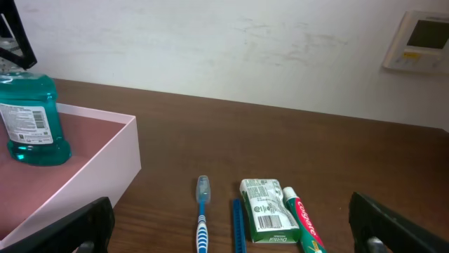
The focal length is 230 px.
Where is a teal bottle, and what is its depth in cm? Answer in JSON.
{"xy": [38, 144], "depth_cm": 31.3}
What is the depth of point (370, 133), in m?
0.540
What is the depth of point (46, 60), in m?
0.618
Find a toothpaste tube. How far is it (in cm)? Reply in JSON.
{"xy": [309, 239], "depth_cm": 25.5}
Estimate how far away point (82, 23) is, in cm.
56.1
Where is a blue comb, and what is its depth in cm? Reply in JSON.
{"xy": [237, 214], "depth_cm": 28.8}
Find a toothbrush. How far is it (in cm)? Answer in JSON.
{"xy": [203, 186], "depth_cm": 30.7}
